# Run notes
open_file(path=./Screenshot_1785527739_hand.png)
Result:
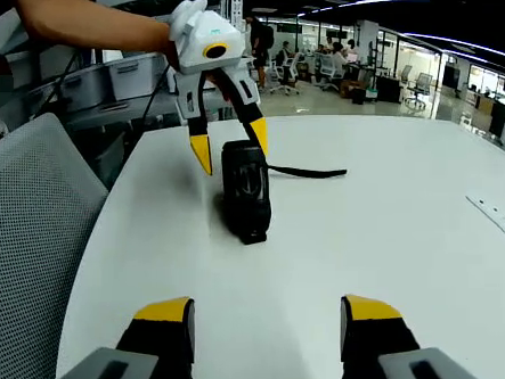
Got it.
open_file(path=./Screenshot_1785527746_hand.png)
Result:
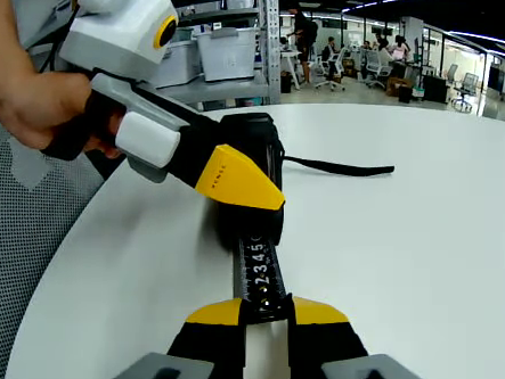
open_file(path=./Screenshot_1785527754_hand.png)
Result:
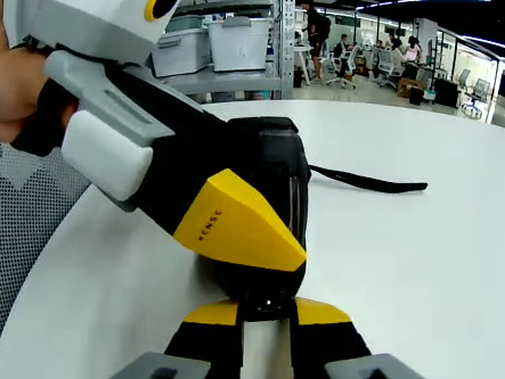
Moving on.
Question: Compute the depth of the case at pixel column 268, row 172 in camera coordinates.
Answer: 102 millimeters

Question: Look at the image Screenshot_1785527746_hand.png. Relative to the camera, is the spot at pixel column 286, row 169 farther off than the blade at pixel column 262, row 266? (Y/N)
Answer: Y

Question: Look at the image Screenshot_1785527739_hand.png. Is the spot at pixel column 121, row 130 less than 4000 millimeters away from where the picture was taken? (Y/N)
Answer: Y

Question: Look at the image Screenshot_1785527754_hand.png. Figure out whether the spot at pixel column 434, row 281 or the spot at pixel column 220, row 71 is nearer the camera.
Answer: The spot at pixel column 434, row 281

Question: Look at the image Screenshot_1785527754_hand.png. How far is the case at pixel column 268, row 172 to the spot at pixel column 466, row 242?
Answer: 184 millimeters

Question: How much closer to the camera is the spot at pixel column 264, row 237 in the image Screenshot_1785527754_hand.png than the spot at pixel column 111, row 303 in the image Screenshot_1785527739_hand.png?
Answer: 99 millimeters

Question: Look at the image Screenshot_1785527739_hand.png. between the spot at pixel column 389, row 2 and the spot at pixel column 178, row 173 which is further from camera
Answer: The spot at pixel column 389, row 2

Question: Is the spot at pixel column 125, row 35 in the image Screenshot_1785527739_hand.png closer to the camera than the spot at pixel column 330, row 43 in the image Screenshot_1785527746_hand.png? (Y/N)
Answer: Y

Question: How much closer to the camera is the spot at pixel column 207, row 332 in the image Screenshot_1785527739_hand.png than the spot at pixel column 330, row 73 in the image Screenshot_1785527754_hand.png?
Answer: 3783 millimeters

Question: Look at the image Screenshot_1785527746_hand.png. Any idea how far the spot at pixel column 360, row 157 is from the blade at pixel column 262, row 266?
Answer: 220 millimeters

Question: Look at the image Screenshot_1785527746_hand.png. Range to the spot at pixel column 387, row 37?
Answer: 4431 millimeters

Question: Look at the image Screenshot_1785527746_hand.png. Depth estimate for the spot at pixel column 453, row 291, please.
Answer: 115 millimeters

